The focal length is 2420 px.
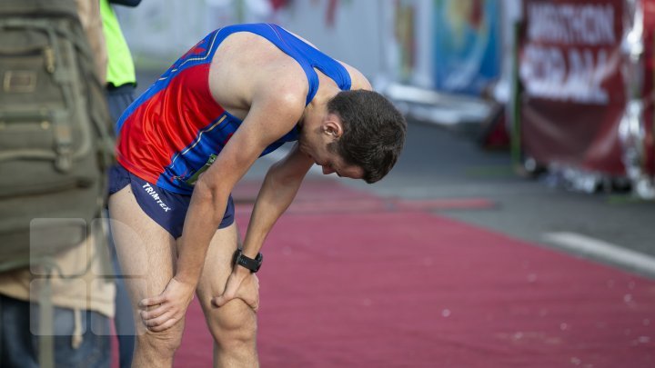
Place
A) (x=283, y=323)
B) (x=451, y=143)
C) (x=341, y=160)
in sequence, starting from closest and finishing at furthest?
(x=341, y=160)
(x=283, y=323)
(x=451, y=143)

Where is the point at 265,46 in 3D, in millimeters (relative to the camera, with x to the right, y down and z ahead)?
(-183, -404, 7105)

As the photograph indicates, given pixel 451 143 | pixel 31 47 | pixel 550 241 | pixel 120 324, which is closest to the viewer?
pixel 31 47

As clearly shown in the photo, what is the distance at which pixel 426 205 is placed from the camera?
20.4 m

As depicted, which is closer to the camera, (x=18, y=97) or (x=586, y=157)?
(x=18, y=97)

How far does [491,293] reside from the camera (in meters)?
13.6

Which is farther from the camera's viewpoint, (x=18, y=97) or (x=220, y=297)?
(x=220, y=297)

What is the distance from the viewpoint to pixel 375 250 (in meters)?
16.4

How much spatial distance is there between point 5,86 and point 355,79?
3.02m

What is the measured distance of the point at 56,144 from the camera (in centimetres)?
441

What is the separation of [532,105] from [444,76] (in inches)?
401

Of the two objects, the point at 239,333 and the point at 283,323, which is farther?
the point at 283,323

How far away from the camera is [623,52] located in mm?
20516

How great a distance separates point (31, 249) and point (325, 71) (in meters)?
2.63

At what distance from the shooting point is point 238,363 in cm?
795

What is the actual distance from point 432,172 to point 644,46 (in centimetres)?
587

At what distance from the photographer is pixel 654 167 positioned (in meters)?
20.0

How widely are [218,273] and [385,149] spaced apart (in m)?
1.18

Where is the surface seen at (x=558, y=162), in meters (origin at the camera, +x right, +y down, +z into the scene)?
(2.22, -0.21, 23.23)

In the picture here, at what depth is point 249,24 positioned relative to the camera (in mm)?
7383

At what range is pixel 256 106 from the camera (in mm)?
6742

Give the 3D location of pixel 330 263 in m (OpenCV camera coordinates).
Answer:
(0.02, 0.51, 15.37)

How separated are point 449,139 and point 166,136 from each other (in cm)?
2512
